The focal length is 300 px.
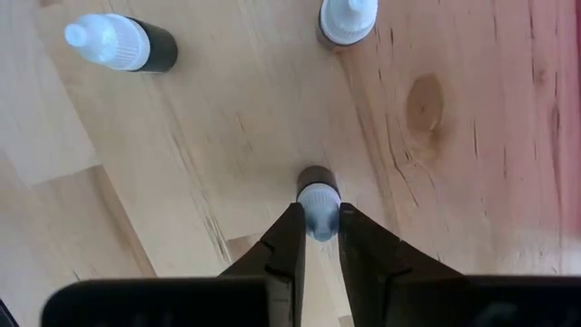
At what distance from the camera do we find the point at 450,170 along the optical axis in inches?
5.45

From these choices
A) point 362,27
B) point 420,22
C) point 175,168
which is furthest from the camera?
point 175,168

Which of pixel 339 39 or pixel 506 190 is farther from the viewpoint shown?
pixel 506 190

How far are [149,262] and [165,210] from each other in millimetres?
33

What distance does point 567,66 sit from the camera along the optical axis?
125 millimetres

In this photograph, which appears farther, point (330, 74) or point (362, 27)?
point (330, 74)

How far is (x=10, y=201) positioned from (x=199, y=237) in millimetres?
99

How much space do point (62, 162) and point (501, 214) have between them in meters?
0.22

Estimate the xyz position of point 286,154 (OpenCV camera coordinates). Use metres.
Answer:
(-0.004, -0.005, 0.139)

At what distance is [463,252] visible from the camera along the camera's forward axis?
14.9 cm

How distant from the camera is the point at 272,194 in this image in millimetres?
145

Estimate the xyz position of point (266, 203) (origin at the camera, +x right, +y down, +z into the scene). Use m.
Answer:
(-0.014, 0.019, 0.146)

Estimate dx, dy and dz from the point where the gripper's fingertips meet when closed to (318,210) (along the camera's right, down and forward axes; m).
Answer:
(-0.002, -0.002, -0.003)

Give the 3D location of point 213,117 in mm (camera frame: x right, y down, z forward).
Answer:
(-37, -22, 136)

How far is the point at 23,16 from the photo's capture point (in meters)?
0.13

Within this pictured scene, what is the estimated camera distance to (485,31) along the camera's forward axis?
0.402 ft

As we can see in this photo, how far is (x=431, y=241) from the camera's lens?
148 mm

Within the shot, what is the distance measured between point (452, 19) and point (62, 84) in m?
0.17

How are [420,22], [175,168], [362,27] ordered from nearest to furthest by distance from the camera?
1. [362,27]
2. [420,22]
3. [175,168]

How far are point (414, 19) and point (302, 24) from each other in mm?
47

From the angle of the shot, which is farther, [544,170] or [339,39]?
[544,170]

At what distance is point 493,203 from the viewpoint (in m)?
0.14

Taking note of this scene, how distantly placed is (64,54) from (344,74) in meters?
0.12

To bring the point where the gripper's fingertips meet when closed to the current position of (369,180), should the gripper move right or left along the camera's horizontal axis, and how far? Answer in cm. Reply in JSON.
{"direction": "right", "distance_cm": 2.5}

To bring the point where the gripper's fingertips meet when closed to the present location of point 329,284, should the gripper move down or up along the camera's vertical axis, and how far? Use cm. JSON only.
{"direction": "down", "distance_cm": 4.5}

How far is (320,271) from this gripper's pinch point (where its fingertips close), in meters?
0.06

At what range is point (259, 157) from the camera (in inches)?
5.51
